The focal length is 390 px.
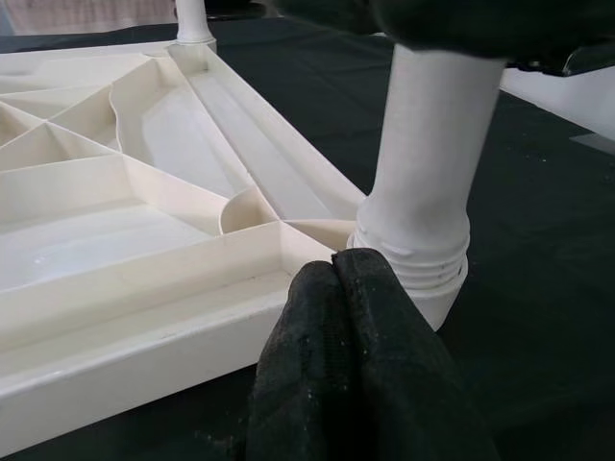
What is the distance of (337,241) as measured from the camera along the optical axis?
18.6 centimetres

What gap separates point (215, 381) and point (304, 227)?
7.9 cm

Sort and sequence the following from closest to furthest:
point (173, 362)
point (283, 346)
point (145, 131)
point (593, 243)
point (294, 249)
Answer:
point (283, 346) → point (173, 362) → point (294, 249) → point (593, 243) → point (145, 131)

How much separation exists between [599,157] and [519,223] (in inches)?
5.89

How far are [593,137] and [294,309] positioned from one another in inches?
16.61

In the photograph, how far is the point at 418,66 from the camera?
0.409ft

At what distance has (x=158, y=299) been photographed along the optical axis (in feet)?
0.578

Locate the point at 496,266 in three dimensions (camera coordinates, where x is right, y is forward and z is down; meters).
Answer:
(0.110, 0.229, 0.022)

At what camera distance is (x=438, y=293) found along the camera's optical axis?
0.556 ft

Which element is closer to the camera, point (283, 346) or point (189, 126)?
point (283, 346)

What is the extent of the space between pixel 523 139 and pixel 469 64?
29.7cm

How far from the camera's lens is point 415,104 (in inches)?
5.15

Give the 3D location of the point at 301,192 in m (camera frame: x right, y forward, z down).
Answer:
(-0.005, 0.253, -0.023)

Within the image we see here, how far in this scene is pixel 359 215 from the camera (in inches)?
6.71

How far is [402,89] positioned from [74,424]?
164 millimetres

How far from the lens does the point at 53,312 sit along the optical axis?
15.9cm

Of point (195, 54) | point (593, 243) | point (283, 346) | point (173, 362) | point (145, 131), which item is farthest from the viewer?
point (195, 54)

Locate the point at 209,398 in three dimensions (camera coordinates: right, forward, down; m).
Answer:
(-0.041, 0.162, 0.070)

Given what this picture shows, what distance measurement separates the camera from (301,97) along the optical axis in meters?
0.443

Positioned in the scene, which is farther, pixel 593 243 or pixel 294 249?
pixel 593 243

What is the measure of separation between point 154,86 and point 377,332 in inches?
16.44

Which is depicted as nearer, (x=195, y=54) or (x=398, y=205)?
(x=398, y=205)

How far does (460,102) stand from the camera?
12.6 centimetres
